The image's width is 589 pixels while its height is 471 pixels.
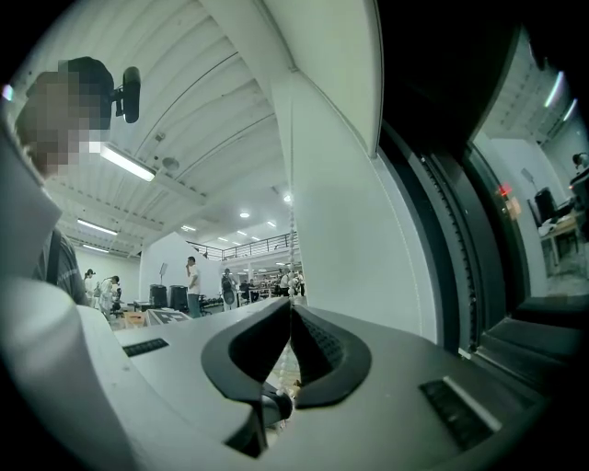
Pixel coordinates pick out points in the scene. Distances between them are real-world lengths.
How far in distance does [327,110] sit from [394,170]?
1.080 feet

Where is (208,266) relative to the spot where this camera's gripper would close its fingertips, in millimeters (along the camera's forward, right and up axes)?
(4014, -2737, -971)

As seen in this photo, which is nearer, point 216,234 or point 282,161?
point 282,161

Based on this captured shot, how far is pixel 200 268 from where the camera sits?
12.714 ft

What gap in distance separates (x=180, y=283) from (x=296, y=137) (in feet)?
17.185

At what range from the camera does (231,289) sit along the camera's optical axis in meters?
3.499

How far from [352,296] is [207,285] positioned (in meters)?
4.868

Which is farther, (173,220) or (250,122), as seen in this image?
(173,220)

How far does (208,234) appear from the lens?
395.3cm

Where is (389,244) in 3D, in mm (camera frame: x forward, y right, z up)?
(228, 183, -17)

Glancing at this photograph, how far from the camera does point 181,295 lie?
11.921 feet

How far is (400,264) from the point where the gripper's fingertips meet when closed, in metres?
0.230

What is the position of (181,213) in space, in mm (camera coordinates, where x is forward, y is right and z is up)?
(2360, -2222, 433)

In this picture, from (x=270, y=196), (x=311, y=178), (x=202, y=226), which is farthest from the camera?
(x=202, y=226)

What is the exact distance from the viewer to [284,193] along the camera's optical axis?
3049 mm

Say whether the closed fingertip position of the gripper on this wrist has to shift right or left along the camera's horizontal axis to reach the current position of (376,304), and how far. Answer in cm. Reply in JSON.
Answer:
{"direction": "right", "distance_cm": 15.9}

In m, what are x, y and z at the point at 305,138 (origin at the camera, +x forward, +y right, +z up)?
(0.371, 0.040, 0.295)

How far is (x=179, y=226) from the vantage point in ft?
8.360

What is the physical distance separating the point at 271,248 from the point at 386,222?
4.198 metres

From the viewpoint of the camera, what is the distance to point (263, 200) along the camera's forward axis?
3.158 m

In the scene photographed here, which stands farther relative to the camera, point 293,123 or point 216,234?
point 216,234

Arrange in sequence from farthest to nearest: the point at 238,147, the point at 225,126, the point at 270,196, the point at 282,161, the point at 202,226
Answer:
the point at 202,226 → the point at 270,196 → the point at 282,161 → the point at 238,147 → the point at 225,126

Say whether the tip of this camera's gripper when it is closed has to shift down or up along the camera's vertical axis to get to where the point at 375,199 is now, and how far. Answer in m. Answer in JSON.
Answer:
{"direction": "up", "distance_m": 0.128}

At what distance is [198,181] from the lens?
182.3cm

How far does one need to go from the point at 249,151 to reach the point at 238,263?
372.2 centimetres

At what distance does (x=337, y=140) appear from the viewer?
32.6 cm

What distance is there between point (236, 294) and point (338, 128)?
4274 mm
